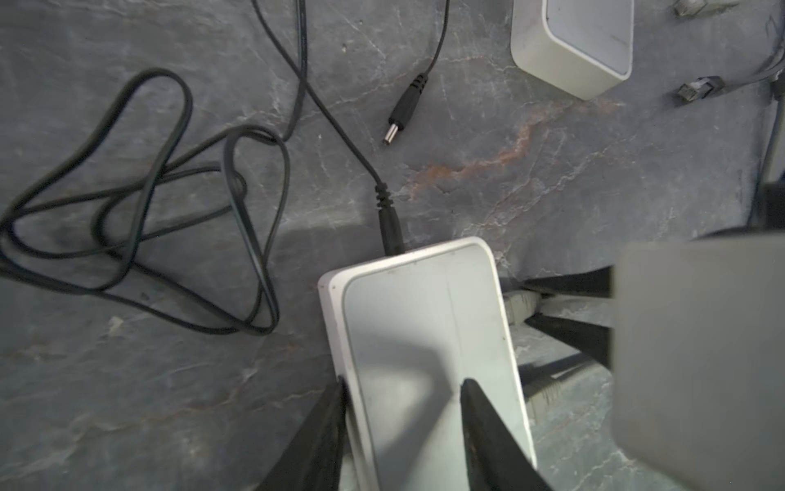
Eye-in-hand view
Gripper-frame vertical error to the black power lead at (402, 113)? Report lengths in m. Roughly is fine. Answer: For the arm to point straight at the black power lead at (402, 113), its up/down shift in gripper coordinates is 0.08 m up.
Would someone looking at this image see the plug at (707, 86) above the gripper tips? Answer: Yes.
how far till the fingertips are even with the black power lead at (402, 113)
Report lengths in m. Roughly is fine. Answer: The forward offset of the black power lead at (402, 113) from the gripper's fingertips along the tool axis is 0.07 m.
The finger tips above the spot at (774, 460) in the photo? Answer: Yes.
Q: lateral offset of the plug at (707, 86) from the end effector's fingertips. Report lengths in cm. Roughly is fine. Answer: To line the gripper up with the plug at (707, 86), it needs to move 24 cm to the right.
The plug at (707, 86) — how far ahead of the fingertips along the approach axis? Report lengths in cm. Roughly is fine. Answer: For the fingertips to be even with the plug at (707, 86), the arm must advance 17 cm.
